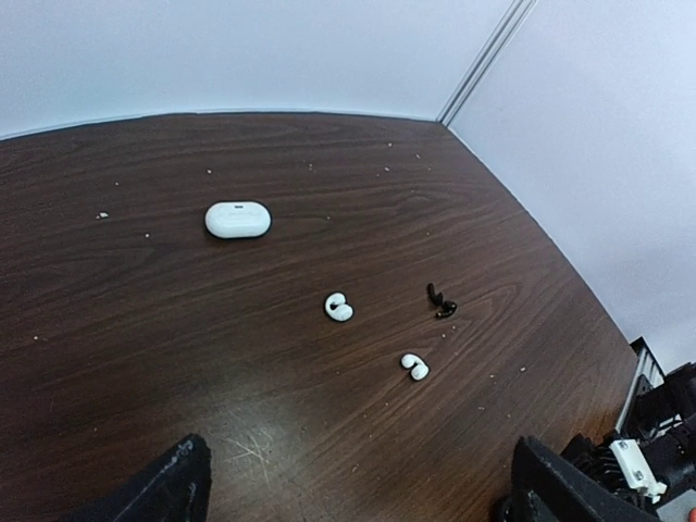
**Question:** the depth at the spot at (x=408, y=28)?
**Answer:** 56.9 centimeters

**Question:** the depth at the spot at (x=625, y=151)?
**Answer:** 57.2 centimeters

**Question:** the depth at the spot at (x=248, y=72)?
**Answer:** 48.1 centimeters

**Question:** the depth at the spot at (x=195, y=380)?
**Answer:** 25.6 centimeters

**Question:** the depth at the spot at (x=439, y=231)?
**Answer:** 51.7 centimeters

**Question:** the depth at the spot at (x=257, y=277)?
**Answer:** 33.9 centimeters

